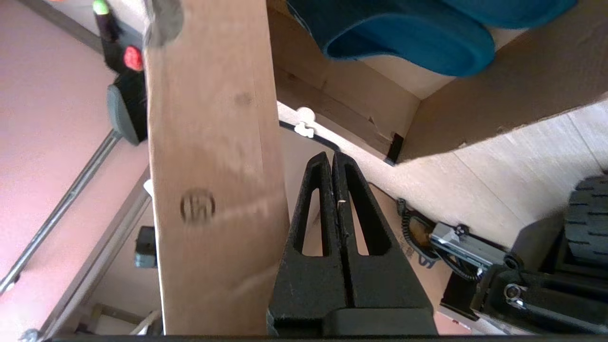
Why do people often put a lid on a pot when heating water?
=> A lid keeps heat and steam in, so the water boils sooner.
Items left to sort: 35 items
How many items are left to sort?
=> 35 items
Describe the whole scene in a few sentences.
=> A black two-fingered gripper points into the view from the bottom, near an open brown box with blue footwear in it. Black mechanical parts and cables sit on the right over a pale wood-look surface. A pinkish wall and a metal pole are visible on the left.
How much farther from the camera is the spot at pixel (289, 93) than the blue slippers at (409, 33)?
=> ~9.7 cm.
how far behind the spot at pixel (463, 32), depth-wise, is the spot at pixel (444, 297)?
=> ~80.9 cm.
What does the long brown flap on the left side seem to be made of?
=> Cardboard
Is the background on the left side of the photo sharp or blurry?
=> It looks soft and somewhat blurry.
